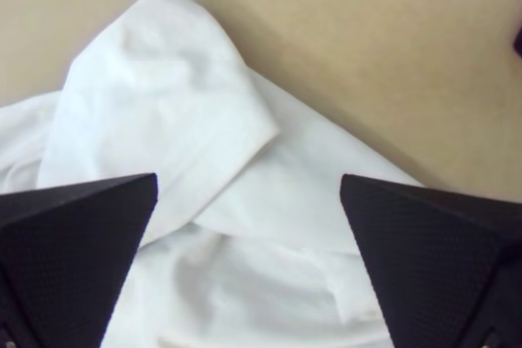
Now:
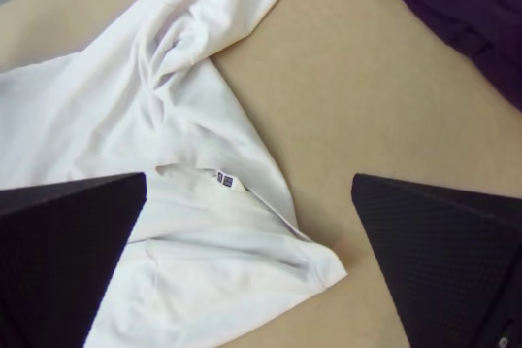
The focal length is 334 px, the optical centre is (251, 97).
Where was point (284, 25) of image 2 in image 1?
[384, 111]
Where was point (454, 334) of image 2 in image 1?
on the gripper
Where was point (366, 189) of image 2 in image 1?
on the gripper
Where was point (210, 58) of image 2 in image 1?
[258, 161]
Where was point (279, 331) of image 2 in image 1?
out of view
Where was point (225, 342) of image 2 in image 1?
out of view
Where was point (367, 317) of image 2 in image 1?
out of view
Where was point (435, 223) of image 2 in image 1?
on the gripper
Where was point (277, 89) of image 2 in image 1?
hidden
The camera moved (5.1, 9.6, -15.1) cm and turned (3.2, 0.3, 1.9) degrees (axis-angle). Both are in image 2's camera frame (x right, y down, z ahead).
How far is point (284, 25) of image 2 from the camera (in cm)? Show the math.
Same point in image 1: (384, 111)
Lens distortion: too large to triangulate
Depth ≈ 35.7 cm
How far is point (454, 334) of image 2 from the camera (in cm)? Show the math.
Same point in image 1: it moves with the camera, so can't triangulate
Depth ≈ 4.9 cm
